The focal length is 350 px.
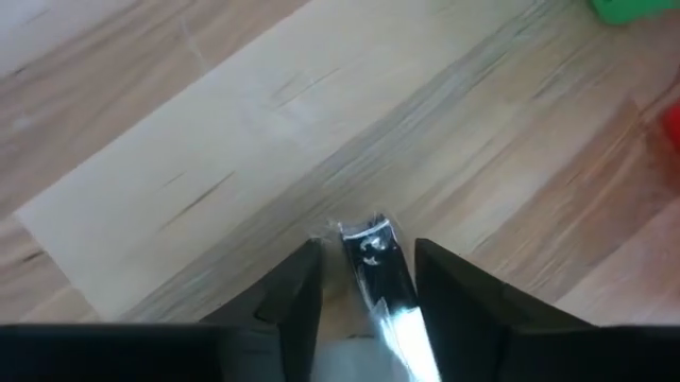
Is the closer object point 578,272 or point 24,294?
point 24,294

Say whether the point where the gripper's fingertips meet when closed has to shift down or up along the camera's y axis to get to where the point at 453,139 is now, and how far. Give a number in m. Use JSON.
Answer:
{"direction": "up", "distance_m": 0.037}

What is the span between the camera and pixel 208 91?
0.100 meters

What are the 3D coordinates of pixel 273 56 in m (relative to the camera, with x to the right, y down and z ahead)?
(-0.020, -0.041, 0.102)

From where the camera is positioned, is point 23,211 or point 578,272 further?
point 578,272

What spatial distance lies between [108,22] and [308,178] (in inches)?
2.80

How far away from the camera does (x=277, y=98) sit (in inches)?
4.02

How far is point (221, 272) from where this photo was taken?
10.2cm

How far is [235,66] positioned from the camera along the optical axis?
3.96 inches

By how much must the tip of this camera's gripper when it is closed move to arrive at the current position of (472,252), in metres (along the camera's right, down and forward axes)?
(0.032, 0.000, 0.002)

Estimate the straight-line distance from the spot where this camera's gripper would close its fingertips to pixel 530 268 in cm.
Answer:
5.3

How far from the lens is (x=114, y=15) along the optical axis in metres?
0.096

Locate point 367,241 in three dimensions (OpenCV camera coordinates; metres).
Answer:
(0.007, 0.014, 0.099)

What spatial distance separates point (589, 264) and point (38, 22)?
0.184 meters

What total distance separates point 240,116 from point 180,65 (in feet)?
0.073

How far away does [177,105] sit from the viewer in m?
0.099

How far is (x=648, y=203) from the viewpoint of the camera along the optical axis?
0.119 meters

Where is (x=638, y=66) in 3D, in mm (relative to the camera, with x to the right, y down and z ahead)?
(101, -44, 117)

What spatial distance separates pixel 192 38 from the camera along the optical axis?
9.9 centimetres

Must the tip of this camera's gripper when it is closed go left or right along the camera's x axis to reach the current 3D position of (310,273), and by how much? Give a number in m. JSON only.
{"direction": "left", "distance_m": 0.017}

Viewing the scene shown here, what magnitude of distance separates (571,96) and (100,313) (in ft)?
0.529

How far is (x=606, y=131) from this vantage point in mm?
116

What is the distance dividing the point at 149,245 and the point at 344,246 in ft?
0.186
